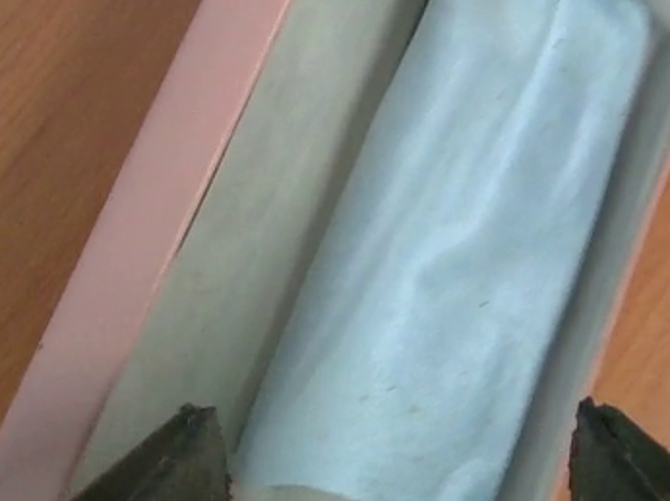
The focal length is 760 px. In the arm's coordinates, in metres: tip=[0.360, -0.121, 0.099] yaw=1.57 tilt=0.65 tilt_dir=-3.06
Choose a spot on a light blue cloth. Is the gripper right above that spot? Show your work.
Light blue cloth: pixel (399, 385)
Spot straight below the gripper: (418, 408)
Offset right in the image: about -0.004 m
Offset up in the image: about 0.005 m
Image right, in the arm's axes = (cos(yaw), sin(yaw)) = (cos(1.57), sin(1.57)) = (0.001, 1.000)
Image up, in the arm's axes = (-sin(yaw), cos(yaw)) = (-1.000, 0.001)
Move = offset right * image right + offset up * image up = -0.004 * (0.001, 1.000) + 0.005 * (-1.000, 0.001) = (-0.005, -0.004) m
Target = tip + move = (0.360, -0.121) + (-0.005, -0.004) = (0.355, -0.125) m
Length of the move = sqrt((-0.005)^2 + (-0.004)^2) = 0.006 m
Lined up (within 0.02 m)? 0.006 < 0.02, so yes
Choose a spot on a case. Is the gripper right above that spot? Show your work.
Case: pixel (213, 215)
Spot straight below the gripper: (418, 408)
Offset right in the image: about -0.029 m
Offset up in the image: about 0.033 m
Image right, in the arm's axes = (cos(yaw), sin(yaw)) = (cos(1.57), sin(1.57)) = (0.001, 1.000)
Image up, in the arm's axes = (-sin(yaw), cos(yaw)) = (-1.000, 0.001)
Move = offset right * image right + offset up * image up = -0.029 * (0.001, 1.000) + 0.033 * (-1.000, 0.001) = (-0.033, -0.029) m
Target = tip + move = (0.360, -0.121) + (-0.033, -0.029) = (0.327, -0.150) m
Length of the move = sqrt((-0.033)^2 + (-0.029)^2) = 0.044 m
Lined up (within 0.02 m)? 0.044 >= 0.02, so no
